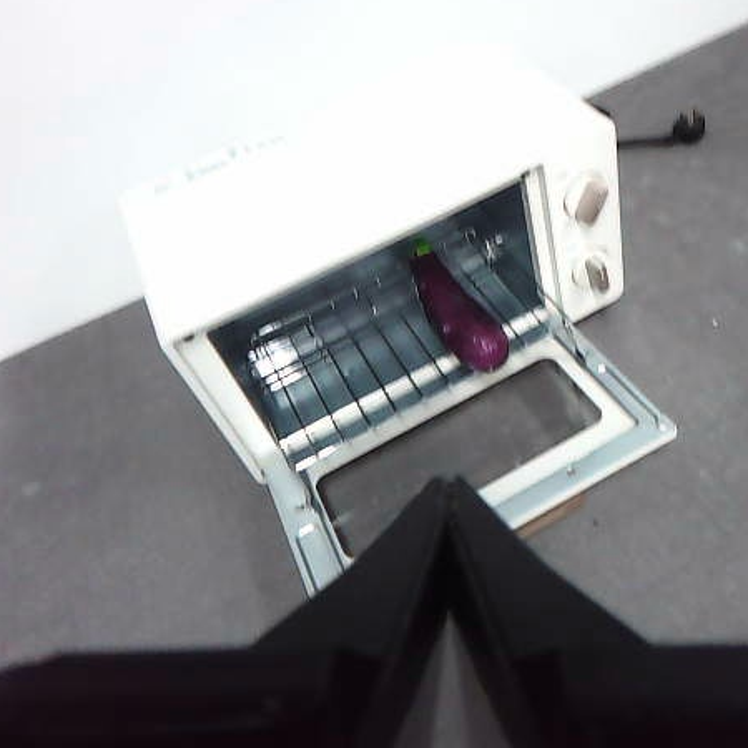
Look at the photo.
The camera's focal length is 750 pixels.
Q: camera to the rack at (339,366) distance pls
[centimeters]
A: 69.0 cm
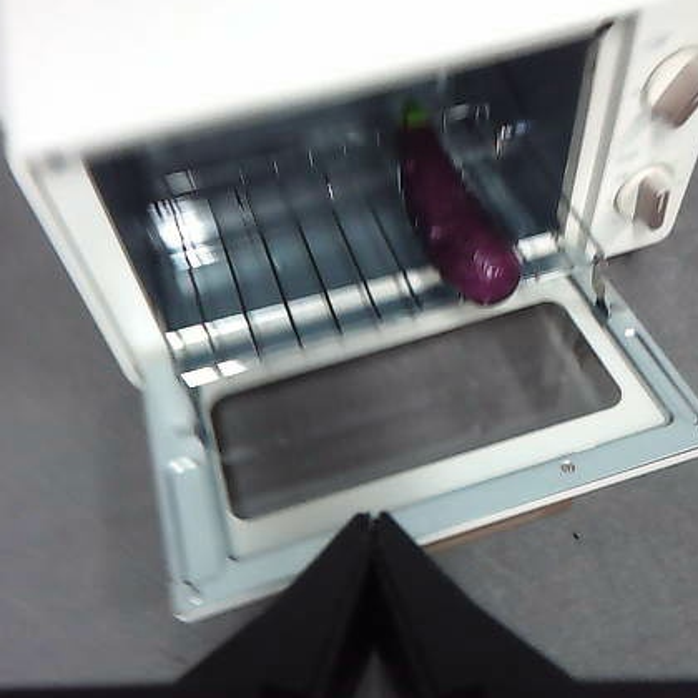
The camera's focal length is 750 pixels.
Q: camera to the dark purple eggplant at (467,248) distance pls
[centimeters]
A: 39.3 cm
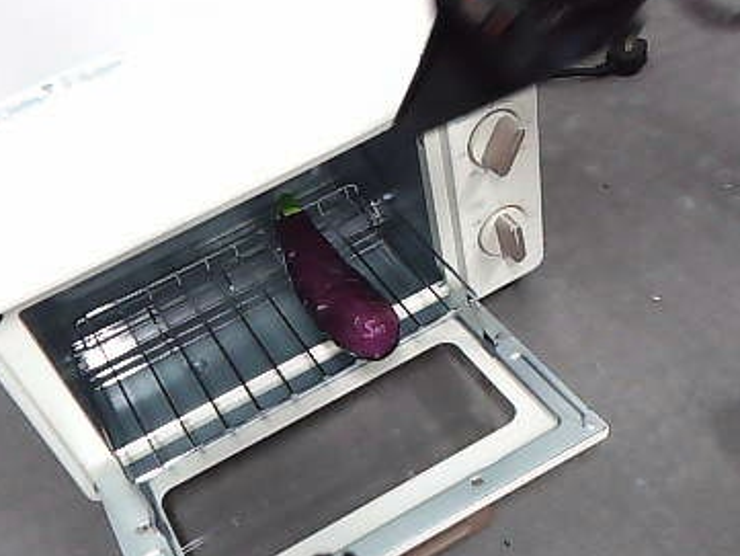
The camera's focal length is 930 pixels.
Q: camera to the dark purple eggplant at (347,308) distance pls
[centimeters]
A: 56.5 cm
